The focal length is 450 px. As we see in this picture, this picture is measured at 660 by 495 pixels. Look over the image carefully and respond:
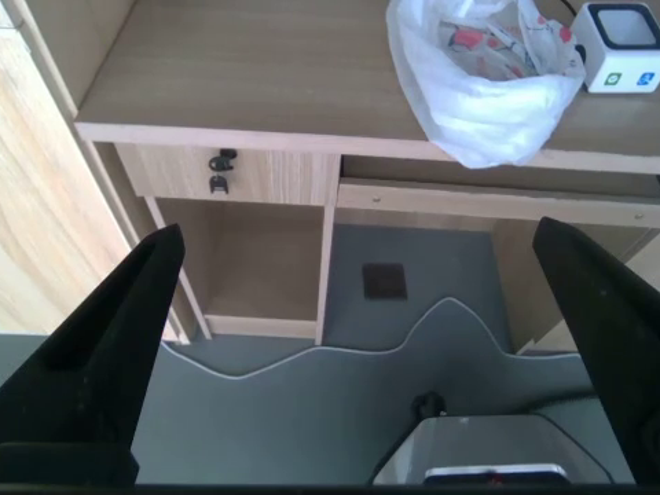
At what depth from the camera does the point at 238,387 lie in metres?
1.064

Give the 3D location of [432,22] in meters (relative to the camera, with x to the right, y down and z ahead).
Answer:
(0.142, -0.312, 0.634)

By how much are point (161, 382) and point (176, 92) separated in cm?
74.6

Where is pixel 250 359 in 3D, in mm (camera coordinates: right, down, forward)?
(-196, 278, 1104)

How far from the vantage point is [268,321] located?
103.7 cm

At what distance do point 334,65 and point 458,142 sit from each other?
0.221 metres

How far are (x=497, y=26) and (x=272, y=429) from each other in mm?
896

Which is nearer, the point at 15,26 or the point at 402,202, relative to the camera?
the point at 15,26

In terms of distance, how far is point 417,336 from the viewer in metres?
1.166

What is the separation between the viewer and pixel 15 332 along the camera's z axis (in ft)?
3.283

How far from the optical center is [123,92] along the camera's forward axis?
0.568 m

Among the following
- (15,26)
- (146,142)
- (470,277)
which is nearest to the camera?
(15,26)

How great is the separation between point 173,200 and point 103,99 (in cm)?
24.4

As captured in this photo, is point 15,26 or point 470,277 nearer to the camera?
point 15,26

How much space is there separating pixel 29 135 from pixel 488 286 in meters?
1.113

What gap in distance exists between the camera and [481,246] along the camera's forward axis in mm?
1341

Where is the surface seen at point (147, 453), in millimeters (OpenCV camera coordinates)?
(-403, 455, 970)

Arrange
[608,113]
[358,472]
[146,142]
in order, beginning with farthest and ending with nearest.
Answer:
1. [358,472]
2. [608,113]
3. [146,142]

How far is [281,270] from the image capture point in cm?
110.9

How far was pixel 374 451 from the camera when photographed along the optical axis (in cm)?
100.1

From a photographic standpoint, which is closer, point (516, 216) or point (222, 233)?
point (516, 216)

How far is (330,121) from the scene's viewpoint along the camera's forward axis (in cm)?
56.2

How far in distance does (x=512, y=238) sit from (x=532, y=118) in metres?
0.783
